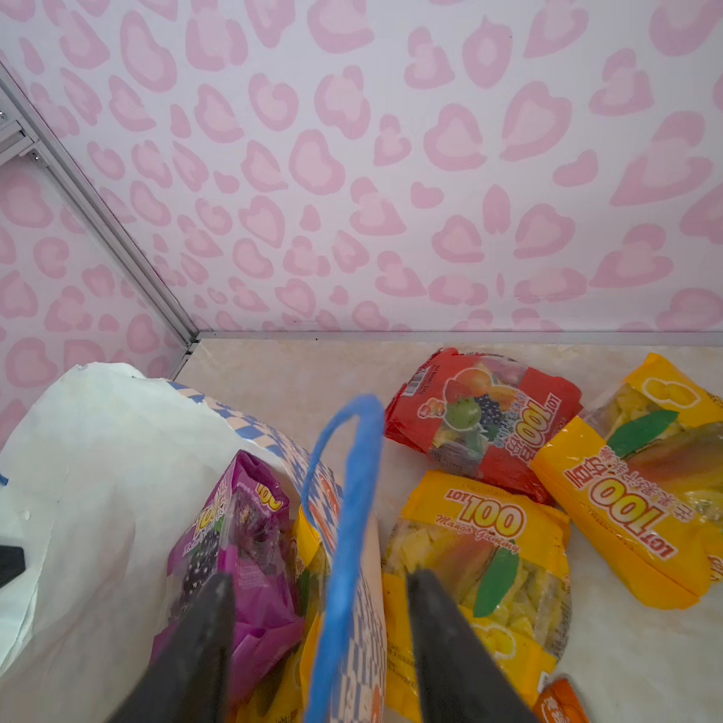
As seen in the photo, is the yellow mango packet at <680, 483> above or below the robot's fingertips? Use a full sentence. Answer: The yellow mango packet at <680, 483> appears above the robot's fingertips in the photo.
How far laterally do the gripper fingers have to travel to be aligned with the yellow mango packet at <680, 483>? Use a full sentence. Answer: The sideways correction needed to align the end effector with the yellow mango packet at <680, 483> is 0.267 m right.
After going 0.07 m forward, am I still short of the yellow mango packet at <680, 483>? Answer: Yes
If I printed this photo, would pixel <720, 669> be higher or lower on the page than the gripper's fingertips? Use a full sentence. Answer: Pixel <720, 669> is lower in the photo.
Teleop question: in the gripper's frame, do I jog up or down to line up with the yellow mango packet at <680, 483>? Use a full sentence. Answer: In the gripper's own frame, the vertical direction toward the yellow mango packet at <680, 483> is down.
